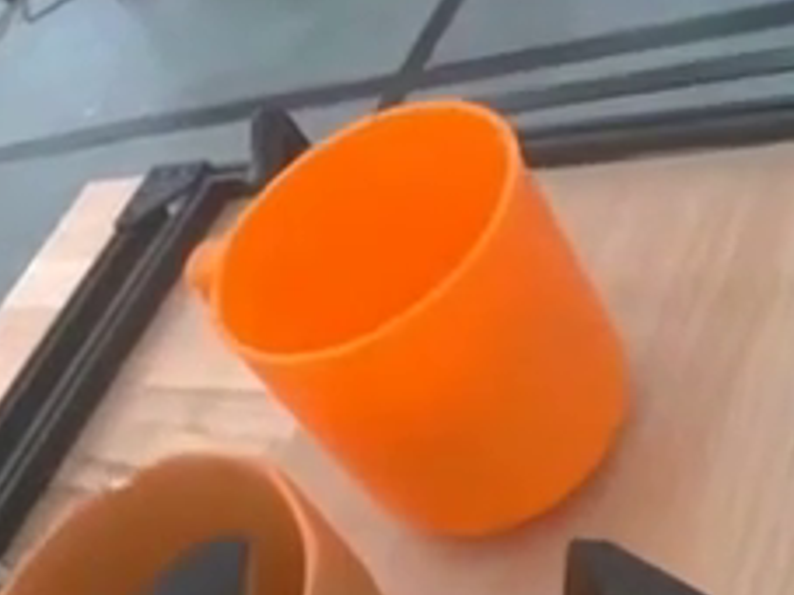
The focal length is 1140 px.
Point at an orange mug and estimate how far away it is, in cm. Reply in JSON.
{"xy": [424, 316], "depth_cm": 25.6}
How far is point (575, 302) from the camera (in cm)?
29.0
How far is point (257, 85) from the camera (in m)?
3.164
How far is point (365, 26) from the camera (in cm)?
307.1
